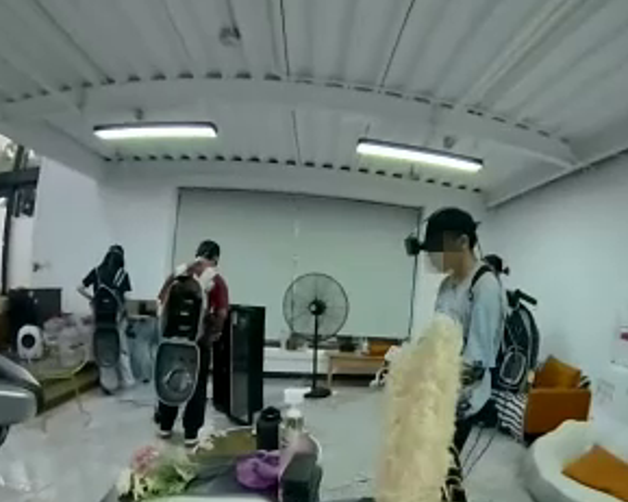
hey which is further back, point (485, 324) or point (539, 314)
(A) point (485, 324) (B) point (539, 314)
(B)
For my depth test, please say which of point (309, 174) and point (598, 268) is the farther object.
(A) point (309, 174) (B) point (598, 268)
(A)
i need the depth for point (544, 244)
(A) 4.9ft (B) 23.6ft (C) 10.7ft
(C)
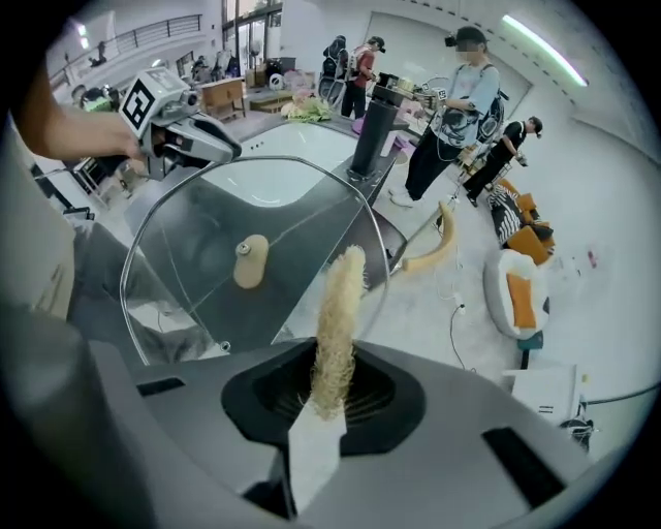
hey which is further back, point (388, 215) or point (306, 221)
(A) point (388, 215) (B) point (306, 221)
(A)
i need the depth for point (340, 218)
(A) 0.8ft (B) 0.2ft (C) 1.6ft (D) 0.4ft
(A)
